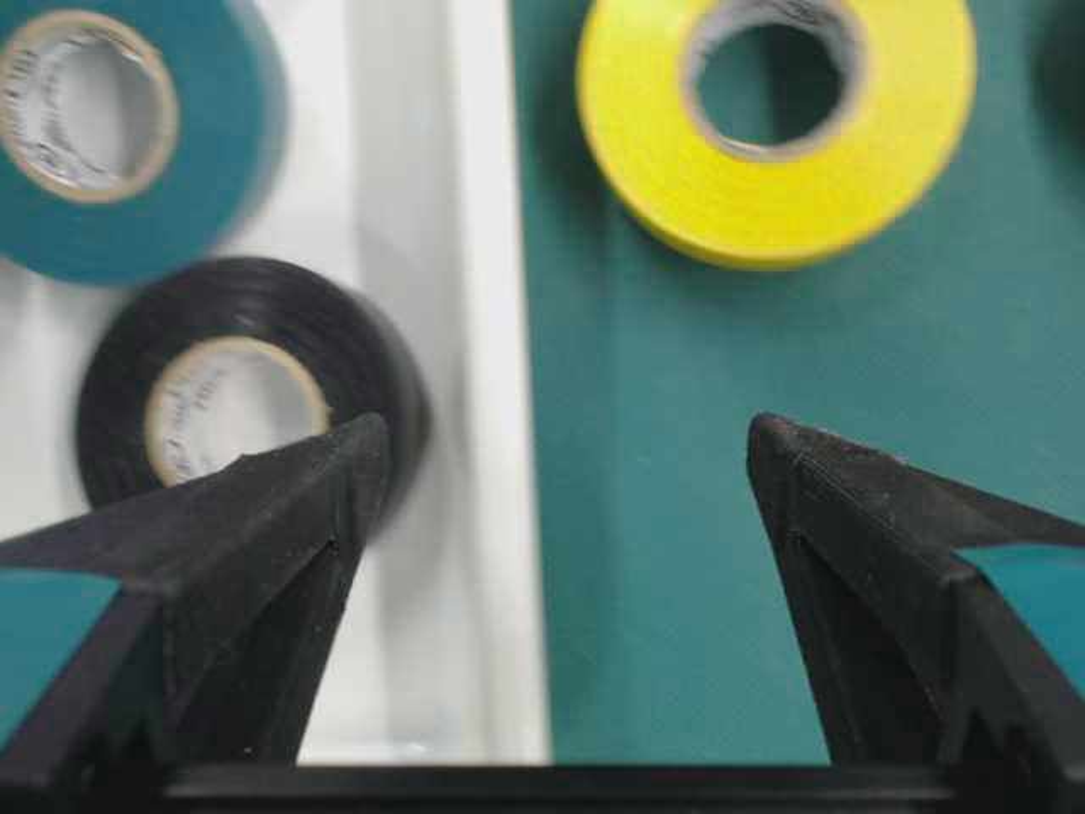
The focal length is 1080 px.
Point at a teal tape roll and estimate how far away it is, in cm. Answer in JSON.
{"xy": [85, 221], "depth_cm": 21.5}
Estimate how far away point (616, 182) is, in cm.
21.0
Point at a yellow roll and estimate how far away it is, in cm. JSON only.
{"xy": [736, 204], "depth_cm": 20.8}
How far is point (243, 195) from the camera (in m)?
0.211
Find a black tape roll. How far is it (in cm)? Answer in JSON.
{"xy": [277, 304], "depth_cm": 21.2}
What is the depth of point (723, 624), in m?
0.224
